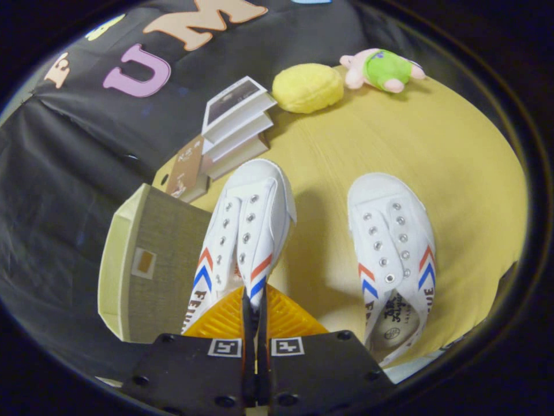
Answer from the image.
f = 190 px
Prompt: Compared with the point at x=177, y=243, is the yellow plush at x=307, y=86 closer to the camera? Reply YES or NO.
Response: NO

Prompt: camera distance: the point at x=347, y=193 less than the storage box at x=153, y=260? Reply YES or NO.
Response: NO

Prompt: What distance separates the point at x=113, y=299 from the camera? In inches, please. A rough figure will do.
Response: 9 inches

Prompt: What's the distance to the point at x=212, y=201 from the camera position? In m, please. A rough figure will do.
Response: 0.41 metres

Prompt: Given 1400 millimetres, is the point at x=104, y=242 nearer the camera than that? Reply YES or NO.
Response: YES

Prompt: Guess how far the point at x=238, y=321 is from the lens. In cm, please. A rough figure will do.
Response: 9 centimetres

